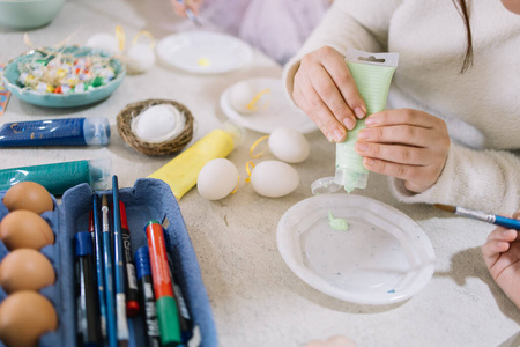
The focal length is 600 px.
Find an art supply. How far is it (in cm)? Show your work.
Location: (374, 101)
Endpoints: (346, 190), (377, 53)
Size in the image = √((377 - 346)² + (190 - 53)²) = 140 px
Real size ≈ 14.4 cm
Depth = focal length × real size / size in the image = 600 × 14.4 / 140 = 61.7 cm
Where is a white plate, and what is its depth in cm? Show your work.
Location: (356, 250)
Endpoints: (277, 228), (432, 271)
Size in the image = √((432 - 277)² + (271 - 228)²) = 161 px
Real size ≈ 16.6 cm
Depth = focal length × real size / size in the image = 600 × 16.6 / 161 = 61.9 cm
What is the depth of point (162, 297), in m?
0.521
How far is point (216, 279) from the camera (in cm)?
58.4
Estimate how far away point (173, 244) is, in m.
0.591
